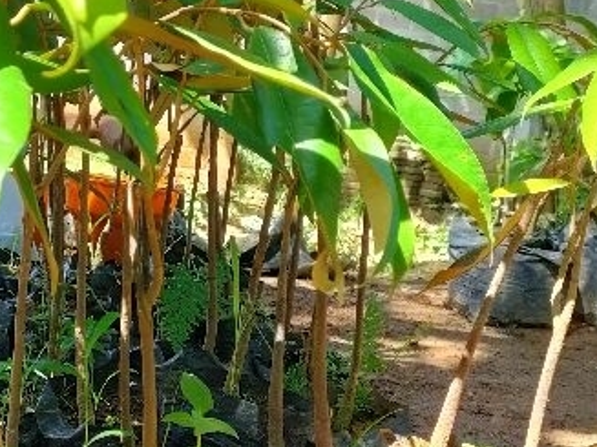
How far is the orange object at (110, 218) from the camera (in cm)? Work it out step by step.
Endpoints: (63, 204), (182, 204)
Physical span ≈ 24.2 cm
Span in the image = 182 − 63 = 119 px
Focal length ≈ 1020 px
Depth = focal length × physical span / span in the image = 1020 × 24.2 / 119 = 207.4 cm
